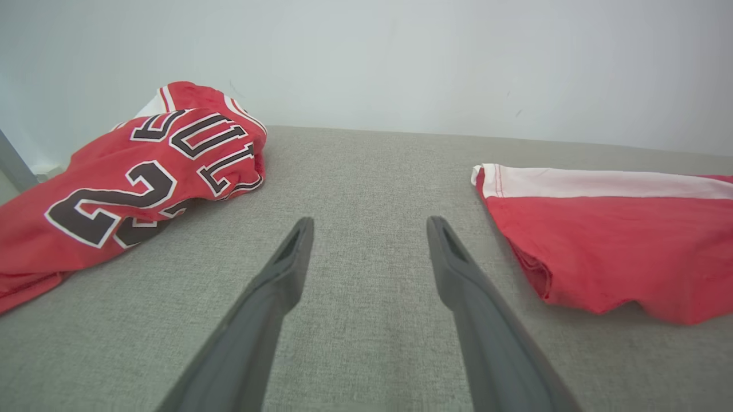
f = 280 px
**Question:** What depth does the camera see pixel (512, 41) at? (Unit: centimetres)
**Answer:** 47.9cm

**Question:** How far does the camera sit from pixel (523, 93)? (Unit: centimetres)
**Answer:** 52.7cm

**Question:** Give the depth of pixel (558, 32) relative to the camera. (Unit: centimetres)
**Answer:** 46.5cm

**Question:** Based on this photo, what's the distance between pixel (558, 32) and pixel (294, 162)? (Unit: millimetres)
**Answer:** 517mm

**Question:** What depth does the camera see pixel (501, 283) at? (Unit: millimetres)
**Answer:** 192mm

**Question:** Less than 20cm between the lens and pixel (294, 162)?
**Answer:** no

